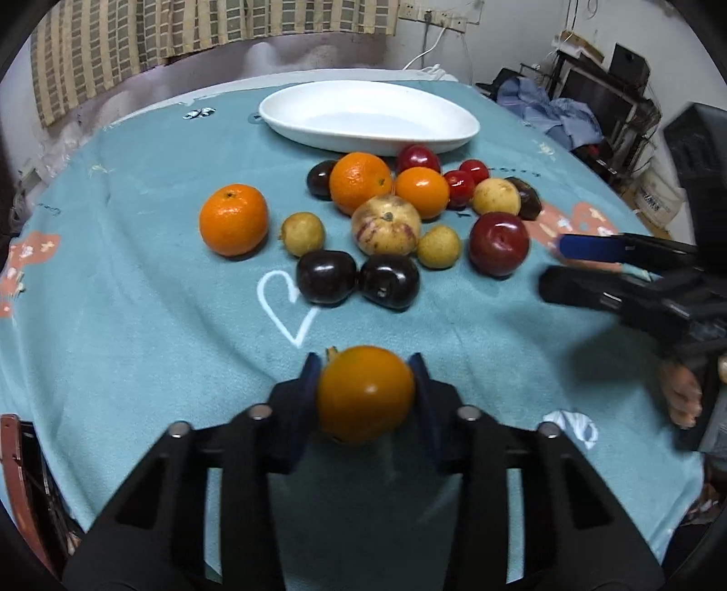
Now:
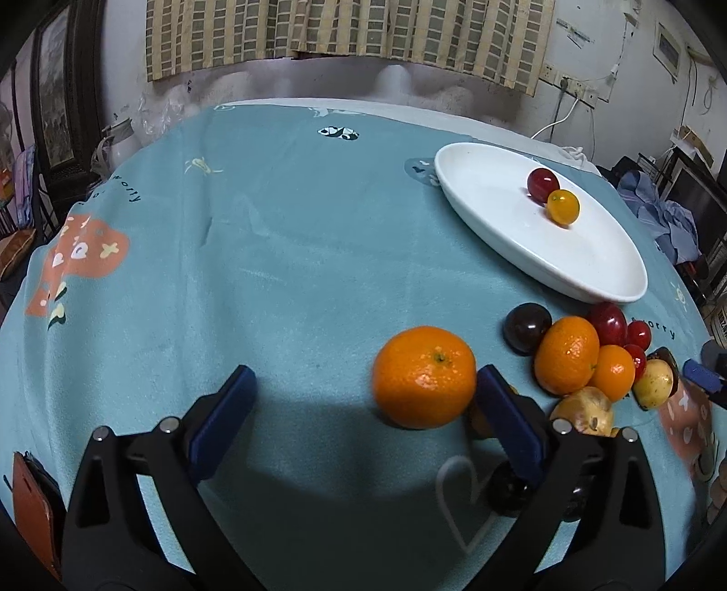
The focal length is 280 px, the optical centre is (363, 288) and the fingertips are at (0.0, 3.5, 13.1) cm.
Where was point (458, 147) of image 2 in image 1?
[290, 90]
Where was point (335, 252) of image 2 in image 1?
[191, 183]
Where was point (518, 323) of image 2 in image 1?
[312, 175]
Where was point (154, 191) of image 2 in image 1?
[69, 200]
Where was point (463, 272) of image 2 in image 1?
[281, 165]
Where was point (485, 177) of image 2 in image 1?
[313, 103]
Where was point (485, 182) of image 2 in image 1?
[312, 106]
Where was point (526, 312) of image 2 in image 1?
[319, 167]
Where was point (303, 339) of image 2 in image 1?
[168, 234]
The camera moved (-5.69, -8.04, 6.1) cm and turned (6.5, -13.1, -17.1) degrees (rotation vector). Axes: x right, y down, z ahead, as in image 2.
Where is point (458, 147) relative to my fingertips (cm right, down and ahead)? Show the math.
In image 1: (290, 90)
Lens distortion: too large to triangulate
Depth by eye ≈ 27.2 cm
Right of the camera ≈ 10.7 cm
Down from the camera ≈ -15.8 cm
Offset = (right, down, depth) − fingertips = (10.7, -15.8, 27.2) − (0.0, 3.5, 13.1) = (10.7, -19.3, 14.1) cm
Between the fingers? no
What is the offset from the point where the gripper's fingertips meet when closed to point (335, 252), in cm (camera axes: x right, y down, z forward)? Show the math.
In image 1: (191, 183)
Lens distortion: too large to triangulate
Depth by eye ≈ 18.4 cm
Right of the camera = (x − centre x) × depth ÷ focal length = (335 − 363) × 18.4 ÷ 280 = -1.8 cm
Down from the camera = (y − centre y) × depth ÷ focal length = (252 − 288) × 18.4 ÷ 280 = -2.4 cm
Offset = (right, down, depth) − fingertips = (-1.8, -2.4, 18.4) − (0.0, 3.5, 13.1) = (-1.8, -5.9, 5.3) cm
Between the fingers? no
